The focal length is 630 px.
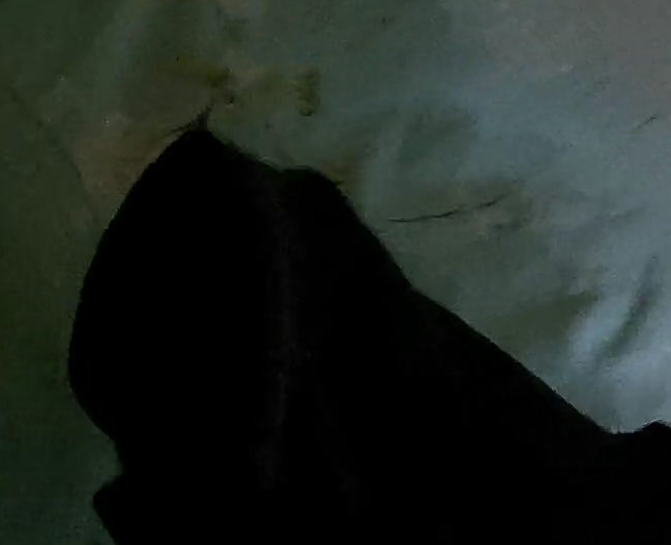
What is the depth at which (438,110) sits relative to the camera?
369 millimetres

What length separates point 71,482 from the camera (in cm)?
19.8

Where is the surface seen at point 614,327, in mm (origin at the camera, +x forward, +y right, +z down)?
(359, 171, 29)

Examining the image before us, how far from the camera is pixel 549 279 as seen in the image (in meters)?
0.332

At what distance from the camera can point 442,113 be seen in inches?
14.54

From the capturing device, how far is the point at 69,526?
190 millimetres

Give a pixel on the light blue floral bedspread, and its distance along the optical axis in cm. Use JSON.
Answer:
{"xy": [600, 117], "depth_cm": 43.5}

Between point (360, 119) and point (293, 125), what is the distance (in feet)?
0.140

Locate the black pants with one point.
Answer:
(292, 374)

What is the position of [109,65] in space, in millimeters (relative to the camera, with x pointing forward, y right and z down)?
(256, -96, -93)

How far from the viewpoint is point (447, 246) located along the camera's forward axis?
305mm

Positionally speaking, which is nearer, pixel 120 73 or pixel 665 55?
pixel 120 73

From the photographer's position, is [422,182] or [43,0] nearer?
[43,0]

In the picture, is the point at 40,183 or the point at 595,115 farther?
the point at 595,115

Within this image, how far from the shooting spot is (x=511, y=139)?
384 millimetres

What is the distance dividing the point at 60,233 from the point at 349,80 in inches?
7.27

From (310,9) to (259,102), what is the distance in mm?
75

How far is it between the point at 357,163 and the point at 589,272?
0.155 metres

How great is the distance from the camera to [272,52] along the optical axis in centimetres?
31.7
